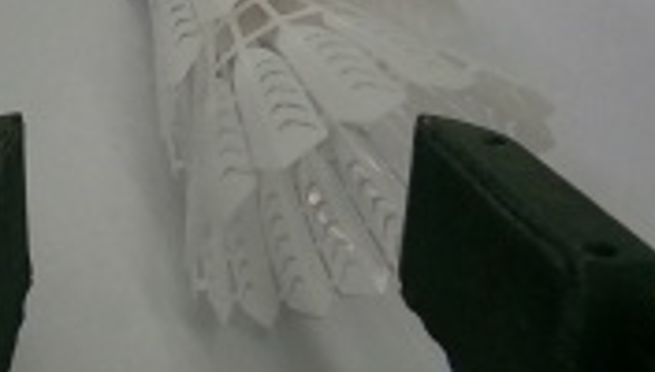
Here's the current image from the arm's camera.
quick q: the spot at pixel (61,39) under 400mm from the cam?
Yes.

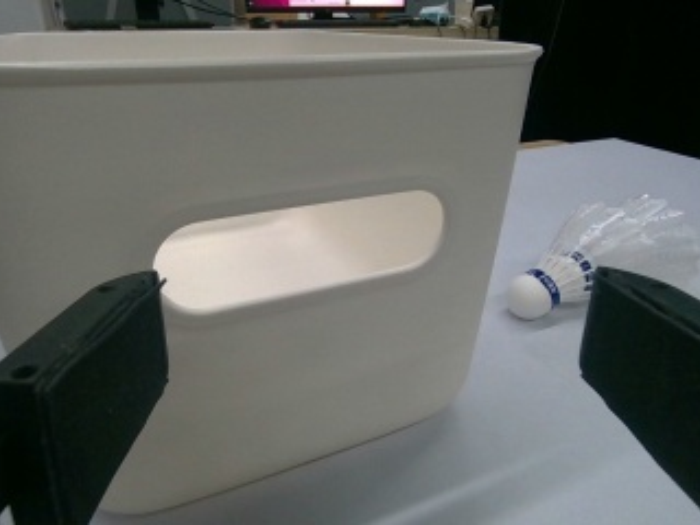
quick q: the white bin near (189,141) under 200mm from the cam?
Yes.

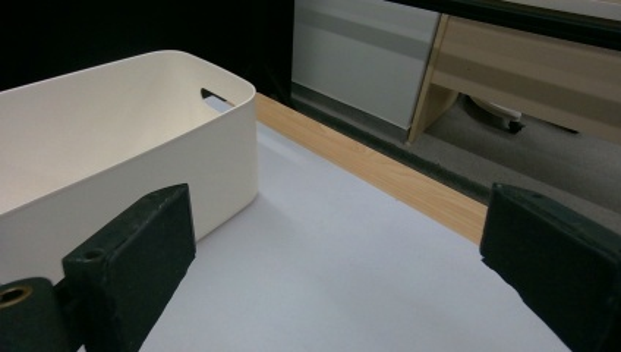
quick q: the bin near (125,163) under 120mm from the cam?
No.

